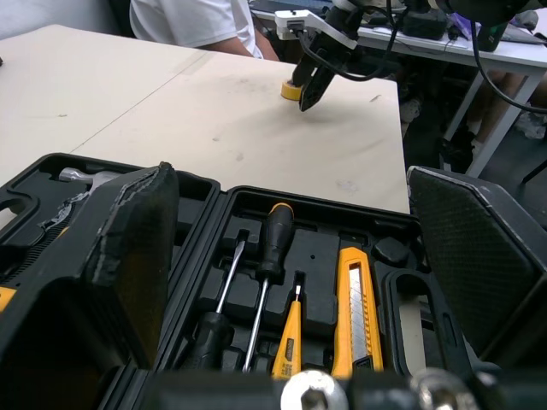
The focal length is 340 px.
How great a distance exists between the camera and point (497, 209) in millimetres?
65

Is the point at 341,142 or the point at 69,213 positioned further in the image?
the point at 341,142

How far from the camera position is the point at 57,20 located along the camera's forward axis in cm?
74.6

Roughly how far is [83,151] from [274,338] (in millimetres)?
328

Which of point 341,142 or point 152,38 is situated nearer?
point 341,142

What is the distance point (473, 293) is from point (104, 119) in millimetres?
508

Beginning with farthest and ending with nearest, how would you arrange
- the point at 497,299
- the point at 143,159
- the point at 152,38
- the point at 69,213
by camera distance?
the point at 152,38
the point at 143,159
the point at 69,213
the point at 497,299

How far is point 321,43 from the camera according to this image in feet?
1.447

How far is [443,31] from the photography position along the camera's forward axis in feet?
3.480

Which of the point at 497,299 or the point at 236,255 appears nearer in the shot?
the point at 497,299

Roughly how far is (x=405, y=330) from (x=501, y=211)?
0.221 metres

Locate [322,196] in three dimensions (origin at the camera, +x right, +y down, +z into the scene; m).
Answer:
(0.057, -0.009, 0.381)

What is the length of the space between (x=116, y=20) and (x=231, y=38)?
1.082 feet

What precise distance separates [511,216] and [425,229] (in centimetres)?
2.7

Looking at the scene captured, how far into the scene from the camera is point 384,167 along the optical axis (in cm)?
43.7

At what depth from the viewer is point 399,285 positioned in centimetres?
26.4

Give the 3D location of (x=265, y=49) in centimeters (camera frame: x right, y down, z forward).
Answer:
(-1.8, -42.0, 91.6)

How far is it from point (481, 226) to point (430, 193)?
2.2cm

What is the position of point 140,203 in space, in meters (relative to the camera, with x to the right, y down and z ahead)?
(-0.027, 0.000, 0.068)

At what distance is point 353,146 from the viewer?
1.541 ft

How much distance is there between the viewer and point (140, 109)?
19.73 inches

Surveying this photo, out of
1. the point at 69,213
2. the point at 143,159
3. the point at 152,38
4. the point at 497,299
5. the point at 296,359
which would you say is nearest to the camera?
the point at 497,299

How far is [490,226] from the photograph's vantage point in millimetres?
65
